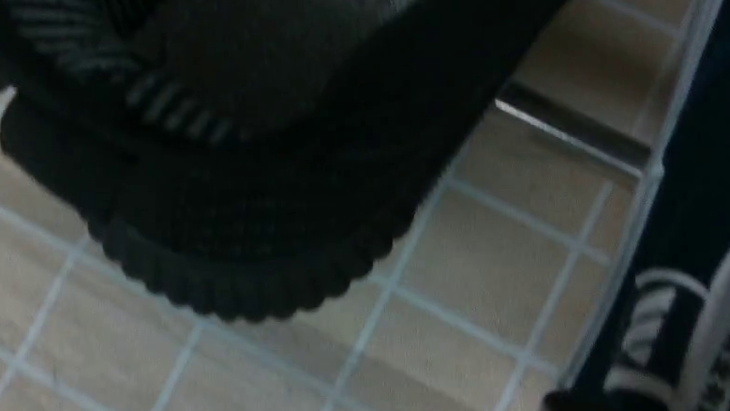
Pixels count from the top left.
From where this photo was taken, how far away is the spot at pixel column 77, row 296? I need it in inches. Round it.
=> 10
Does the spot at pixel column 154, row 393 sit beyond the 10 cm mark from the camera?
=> yes
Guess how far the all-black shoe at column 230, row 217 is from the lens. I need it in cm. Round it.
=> 15
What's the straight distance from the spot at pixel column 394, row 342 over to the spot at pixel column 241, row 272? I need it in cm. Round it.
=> 10
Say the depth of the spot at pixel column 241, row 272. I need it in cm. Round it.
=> 16
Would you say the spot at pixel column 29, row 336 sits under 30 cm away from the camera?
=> yes
